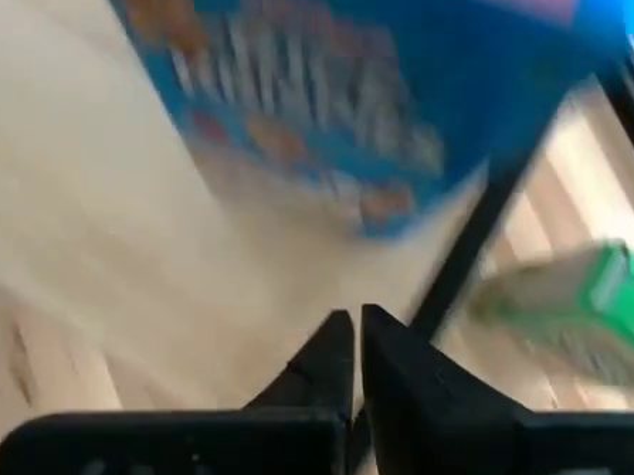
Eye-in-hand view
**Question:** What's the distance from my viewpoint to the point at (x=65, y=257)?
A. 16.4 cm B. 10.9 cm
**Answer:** A

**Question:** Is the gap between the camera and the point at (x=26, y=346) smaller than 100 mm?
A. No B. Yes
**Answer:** A

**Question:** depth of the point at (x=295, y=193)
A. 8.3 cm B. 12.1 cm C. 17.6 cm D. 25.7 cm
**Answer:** C

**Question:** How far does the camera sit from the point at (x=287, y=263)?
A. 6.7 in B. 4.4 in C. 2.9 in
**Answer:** A

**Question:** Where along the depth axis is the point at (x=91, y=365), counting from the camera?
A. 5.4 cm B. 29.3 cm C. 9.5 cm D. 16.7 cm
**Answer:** B

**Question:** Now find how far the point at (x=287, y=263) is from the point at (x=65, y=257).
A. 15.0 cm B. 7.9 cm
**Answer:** B

